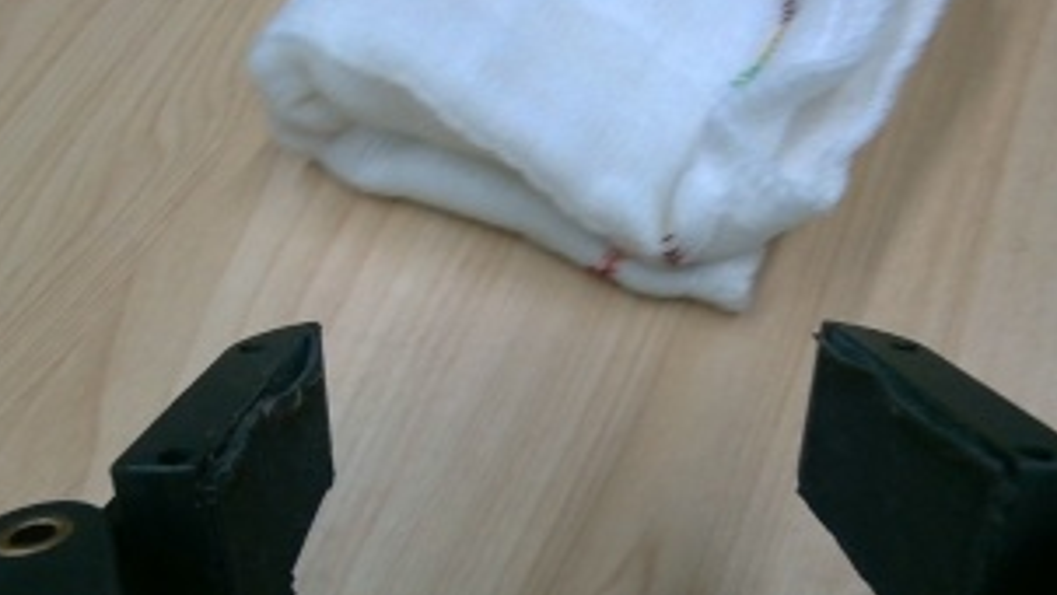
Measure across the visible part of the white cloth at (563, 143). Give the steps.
True size ≈ 12.6 cm
Opposite edges: (285, 143), (859, 143)
Apparent size = 859 - 285 = 574 px
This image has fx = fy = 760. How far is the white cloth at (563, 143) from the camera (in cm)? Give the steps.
Depth = focal length * true size / apparent size = 760 * 12.6 / 574 = 16.7 cm
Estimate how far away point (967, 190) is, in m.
0.17
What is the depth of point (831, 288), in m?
0.16
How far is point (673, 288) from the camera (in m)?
0.16
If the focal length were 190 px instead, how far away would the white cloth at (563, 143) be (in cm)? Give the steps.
Depth = focal length * true size / apparent size = 190 * 12.6 / 574 = 4.2 cm
